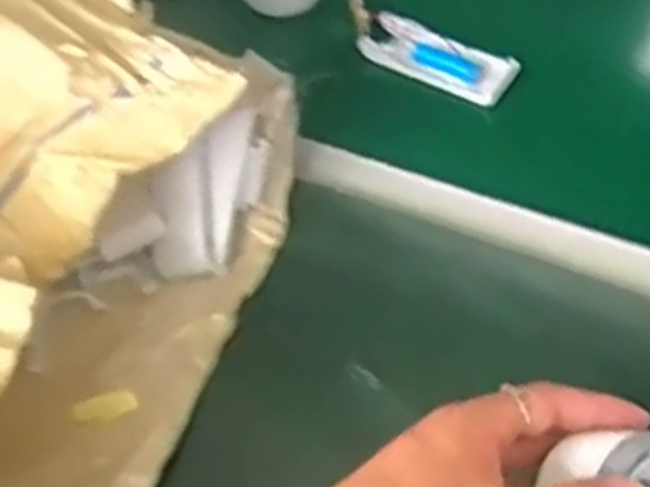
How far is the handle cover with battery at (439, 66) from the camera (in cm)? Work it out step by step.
Edge pixels: (359, 34), (508, 90)
Real size ≈ 11.0 cm
Size in the image = sqrt((508 - 359)^2 + (90 - 34)^2) = 159 px
Focal length ≈ 1070 px
Distance from the camera = focal length * real size / size in the image = 1070 * 11.0 / 159 = 74.0 cm
